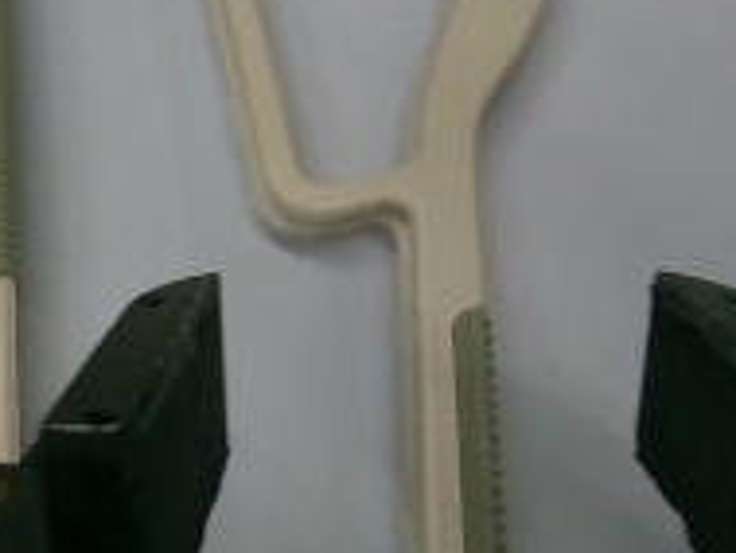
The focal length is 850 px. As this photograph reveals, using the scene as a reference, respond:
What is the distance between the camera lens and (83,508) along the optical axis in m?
0.067

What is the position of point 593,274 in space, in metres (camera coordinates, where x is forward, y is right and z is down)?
(0.142, 0.038, 0.000)

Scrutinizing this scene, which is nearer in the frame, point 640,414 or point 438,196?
point 640,414

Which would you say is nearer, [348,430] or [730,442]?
[730,442]

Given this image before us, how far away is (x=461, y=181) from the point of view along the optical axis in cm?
14.7

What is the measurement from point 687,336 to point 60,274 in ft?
0.356

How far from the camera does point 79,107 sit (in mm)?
168

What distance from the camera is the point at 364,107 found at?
6.37 inches

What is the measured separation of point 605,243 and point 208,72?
8.4 centimetres

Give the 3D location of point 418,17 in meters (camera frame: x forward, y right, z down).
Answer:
(0.171, 0.010, -0.052)

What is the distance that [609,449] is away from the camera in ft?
0.422

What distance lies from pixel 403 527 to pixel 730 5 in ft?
0.388

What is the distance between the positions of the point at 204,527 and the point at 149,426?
2.2 cm

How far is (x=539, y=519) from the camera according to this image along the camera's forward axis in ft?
0.409

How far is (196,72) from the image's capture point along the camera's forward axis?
0.170 metres

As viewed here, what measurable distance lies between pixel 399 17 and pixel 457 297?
6.6 centimetres

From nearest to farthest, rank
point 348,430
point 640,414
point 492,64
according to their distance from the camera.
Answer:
point 640,414, point 348,430, point 492,64

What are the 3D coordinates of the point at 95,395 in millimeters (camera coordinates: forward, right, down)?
(72, -23, 10)

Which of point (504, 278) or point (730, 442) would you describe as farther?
point (504, 278)

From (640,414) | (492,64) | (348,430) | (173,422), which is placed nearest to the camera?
(173,422)

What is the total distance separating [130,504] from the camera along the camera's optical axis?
0.067 m

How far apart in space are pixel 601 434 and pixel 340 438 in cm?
4.0

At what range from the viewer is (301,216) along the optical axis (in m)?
0.148
